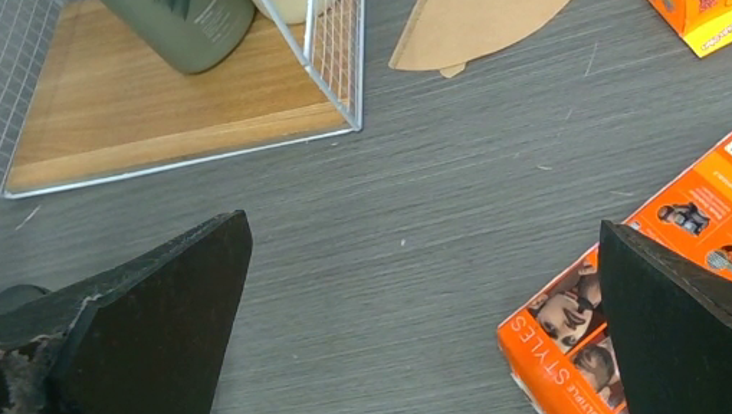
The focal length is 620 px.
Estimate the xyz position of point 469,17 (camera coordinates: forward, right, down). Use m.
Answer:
(0.427, 0.073, -0.134)

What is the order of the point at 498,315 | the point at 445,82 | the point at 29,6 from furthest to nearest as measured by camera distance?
1. the point at 29,6
2. the point at 445,82
3. the point at 498,315

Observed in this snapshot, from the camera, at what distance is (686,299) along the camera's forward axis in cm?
9.5

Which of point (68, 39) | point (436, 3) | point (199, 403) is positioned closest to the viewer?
point (199, 403)

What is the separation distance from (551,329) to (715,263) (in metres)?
0.09

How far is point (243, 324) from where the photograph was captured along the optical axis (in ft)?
1.31

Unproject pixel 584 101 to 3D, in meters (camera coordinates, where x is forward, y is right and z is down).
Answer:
(0.370, 0.136, -0.065)

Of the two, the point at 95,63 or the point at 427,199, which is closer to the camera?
the point at 427,199

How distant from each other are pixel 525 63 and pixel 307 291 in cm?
20.2

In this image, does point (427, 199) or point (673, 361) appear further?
point (427, 199)

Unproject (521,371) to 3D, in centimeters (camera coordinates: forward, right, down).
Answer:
(30.6, 7.7, 8.1)

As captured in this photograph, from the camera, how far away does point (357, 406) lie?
353 mm

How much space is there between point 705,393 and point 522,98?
31.7 centimetres

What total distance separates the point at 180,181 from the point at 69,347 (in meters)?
0.40

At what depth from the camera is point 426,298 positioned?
0.36 m

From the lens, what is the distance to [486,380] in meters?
0.33

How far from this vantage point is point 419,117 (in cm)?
41.1

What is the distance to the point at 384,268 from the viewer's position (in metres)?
0.38

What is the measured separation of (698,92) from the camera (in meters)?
0.34

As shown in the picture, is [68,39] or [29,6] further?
[29,6]

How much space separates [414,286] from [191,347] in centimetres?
25.2

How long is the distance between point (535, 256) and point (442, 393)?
0.09m

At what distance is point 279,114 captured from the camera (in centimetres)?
44.0
